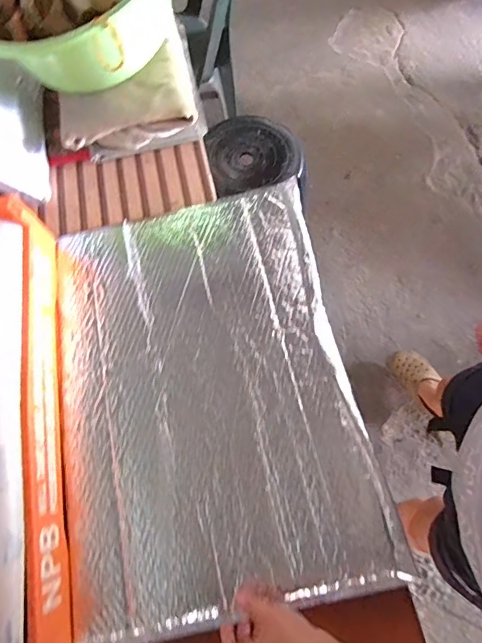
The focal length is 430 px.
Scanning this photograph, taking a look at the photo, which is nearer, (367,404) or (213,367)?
(213,367)

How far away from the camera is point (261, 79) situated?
1.871 meters

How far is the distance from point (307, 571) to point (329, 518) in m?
0.069

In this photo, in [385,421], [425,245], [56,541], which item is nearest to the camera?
[56,541]

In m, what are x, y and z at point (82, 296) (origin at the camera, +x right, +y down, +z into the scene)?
(-0.274, -0.044, 0.720)

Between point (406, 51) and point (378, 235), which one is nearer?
point (378, 235)

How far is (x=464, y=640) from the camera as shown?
125.2cm

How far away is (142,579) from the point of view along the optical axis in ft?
1.932

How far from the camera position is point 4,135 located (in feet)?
2.408

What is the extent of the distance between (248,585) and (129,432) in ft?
0.824

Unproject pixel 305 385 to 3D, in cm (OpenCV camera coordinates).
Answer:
(9.5, 9.4, 66.7)

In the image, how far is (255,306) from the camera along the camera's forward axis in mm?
706

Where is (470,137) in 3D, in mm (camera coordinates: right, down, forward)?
(944, -764, 1779)

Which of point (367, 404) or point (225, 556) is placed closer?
point (225, 556)

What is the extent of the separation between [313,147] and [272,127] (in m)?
0.781

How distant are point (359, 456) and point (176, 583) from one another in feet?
0.964

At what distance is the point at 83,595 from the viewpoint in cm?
58.3

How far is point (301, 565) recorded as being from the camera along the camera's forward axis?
598 mm

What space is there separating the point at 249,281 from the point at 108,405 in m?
0.297

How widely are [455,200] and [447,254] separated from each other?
0.242 meters

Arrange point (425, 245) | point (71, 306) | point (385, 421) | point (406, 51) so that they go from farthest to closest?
point (406, 51)
point (425, 245)
point (385, 421)
point (71, 306)

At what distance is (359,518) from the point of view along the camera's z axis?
1.997ft

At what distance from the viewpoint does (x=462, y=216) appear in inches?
64.17
